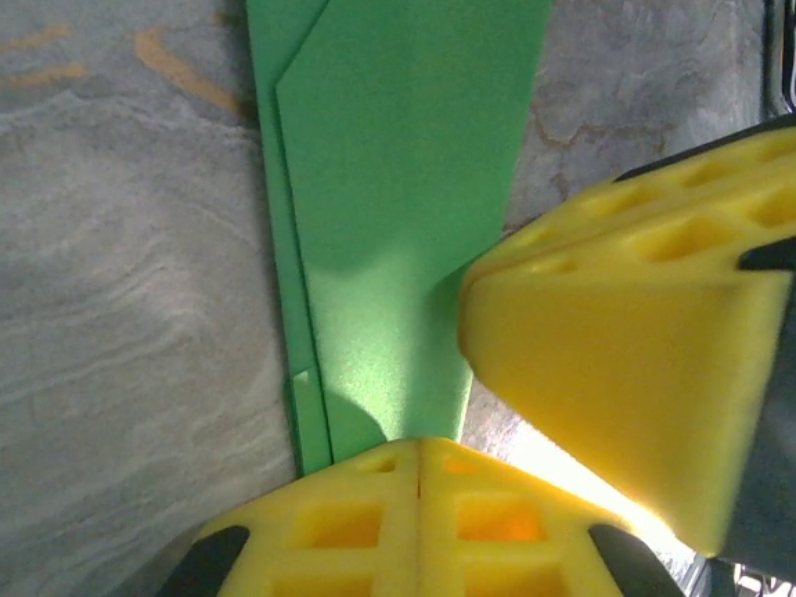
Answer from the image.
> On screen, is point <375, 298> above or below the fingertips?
Above
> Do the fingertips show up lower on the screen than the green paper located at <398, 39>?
Yep
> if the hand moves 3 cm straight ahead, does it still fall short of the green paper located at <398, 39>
Nope
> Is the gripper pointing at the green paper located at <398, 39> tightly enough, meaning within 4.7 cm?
Nope
